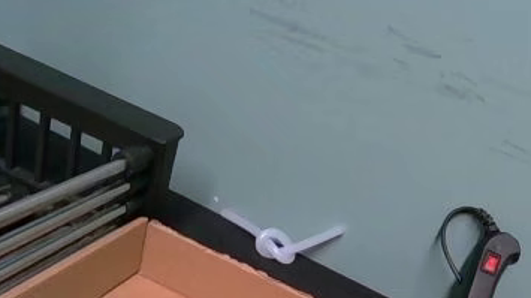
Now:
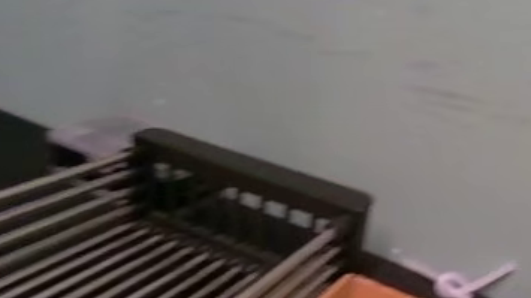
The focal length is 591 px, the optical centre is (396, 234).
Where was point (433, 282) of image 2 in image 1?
[254, 238]
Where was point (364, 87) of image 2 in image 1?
[193, 2]
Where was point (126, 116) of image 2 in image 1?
out of view
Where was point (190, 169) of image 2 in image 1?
out of view
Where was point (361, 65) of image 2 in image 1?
out of view
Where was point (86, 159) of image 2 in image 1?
out of view
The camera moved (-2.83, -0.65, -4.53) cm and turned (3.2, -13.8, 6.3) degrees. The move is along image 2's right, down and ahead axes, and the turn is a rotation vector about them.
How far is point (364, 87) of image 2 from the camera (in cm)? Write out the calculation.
Match in image 1: (193, 2)
Lens distortion: small
Corrected for the turn = (193, 2) rotated by (-3.2, 13.8, -6.3) degrees = (324, 65)
Shift in x = 324 - 364 = -40 px
Pixels from centre = 324 - 396 = -72 px
Depth = (focal length * move right - pixels from centre * move ahead) / shift = (591 * (-2.83) - (-72) * (-4.53)) / (-40) = (-1672.53 - 326.16) / (-40) = -1998.69 / (-40) = 50.0 cm
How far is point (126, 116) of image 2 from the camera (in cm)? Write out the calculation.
Match in image 1: out of view, so can't triangulate
Depth ≈ 64.4 cm
